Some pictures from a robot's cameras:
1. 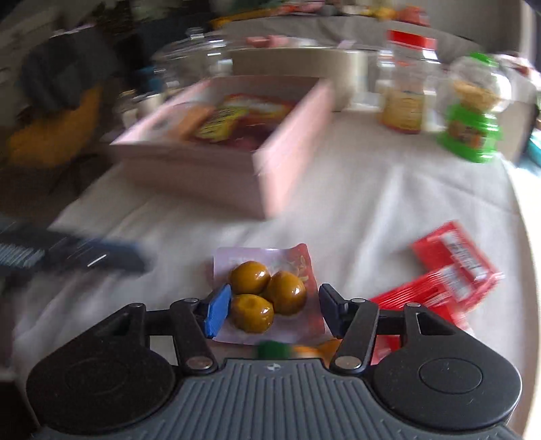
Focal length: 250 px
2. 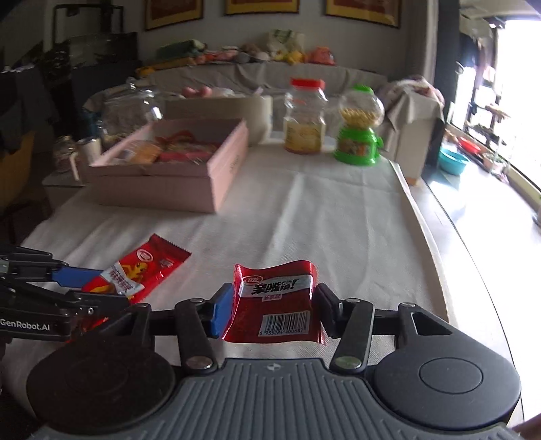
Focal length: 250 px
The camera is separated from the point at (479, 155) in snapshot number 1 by 25.3 cm.
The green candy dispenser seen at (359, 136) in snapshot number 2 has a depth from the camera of 43.6 cm.
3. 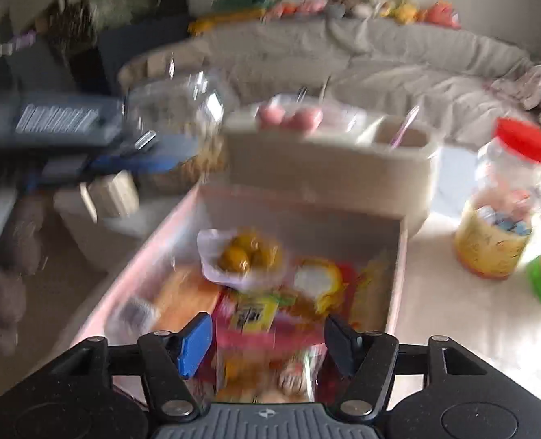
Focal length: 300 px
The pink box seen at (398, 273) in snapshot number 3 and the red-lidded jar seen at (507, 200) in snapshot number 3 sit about 14.4 cm from each other.
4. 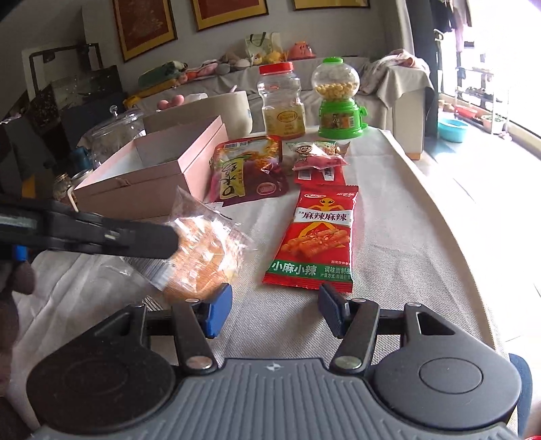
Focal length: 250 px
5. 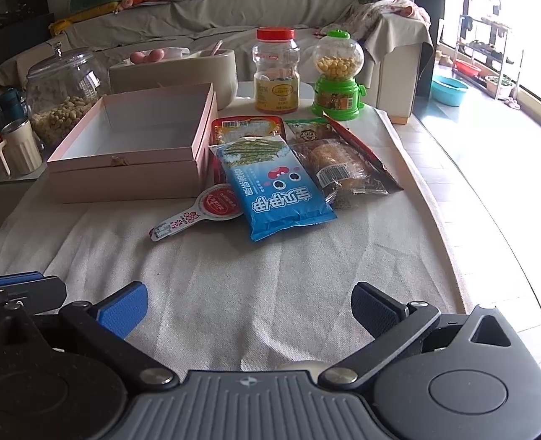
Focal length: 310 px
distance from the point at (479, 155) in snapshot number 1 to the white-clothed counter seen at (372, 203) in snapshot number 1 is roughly 21.1 cm
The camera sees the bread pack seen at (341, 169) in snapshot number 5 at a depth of 33.5 cm.
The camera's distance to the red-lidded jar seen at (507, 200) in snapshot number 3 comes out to 21.4 cm.
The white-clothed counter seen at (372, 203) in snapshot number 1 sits 22.6 cm from the camera.
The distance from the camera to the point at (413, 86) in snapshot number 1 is 26.7 cm.
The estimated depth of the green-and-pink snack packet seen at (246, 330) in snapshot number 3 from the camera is 19.7 cm.
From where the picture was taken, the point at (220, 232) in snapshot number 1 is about 21.9 cm away.
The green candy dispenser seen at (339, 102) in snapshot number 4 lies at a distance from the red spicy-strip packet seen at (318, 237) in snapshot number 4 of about 31.4 cm.
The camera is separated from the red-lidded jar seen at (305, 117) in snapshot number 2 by 45.2 cm.
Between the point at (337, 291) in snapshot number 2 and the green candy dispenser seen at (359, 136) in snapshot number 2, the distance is 33.2 cm.
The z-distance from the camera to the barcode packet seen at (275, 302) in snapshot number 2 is 13.0 cm.
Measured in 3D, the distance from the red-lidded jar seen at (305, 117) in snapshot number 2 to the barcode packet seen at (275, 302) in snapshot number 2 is 41.4 cm.
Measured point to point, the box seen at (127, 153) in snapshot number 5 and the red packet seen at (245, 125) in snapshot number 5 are 16.7 cm apart.
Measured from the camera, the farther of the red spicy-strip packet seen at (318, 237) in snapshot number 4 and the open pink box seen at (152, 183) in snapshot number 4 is the open pink box.
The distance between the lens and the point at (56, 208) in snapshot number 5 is 34.5 cm.
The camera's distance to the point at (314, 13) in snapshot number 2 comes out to 161.6 cm.
